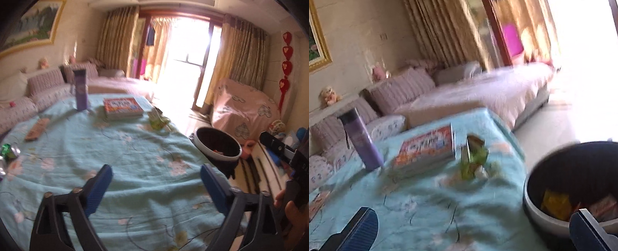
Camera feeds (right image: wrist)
**In this picture, how far from the camera is the surface at (444, 44)?
A. 280 centimeters B. 449 centimeters**
A. 280 centimeters

**which one closer to camera, the surface at (488, 78) or the surface at (534, 61)?
A. the surface at (534, 61) B. the surface at (488, 78)**
B. the surface at (488, 78)

**Between the surface at (383, 199) and the surface at (415, 49), what's closest to the camera?
A. the surface at (383, 199) B. the surface at (415, 49)**
A. the surface at (383, 199)

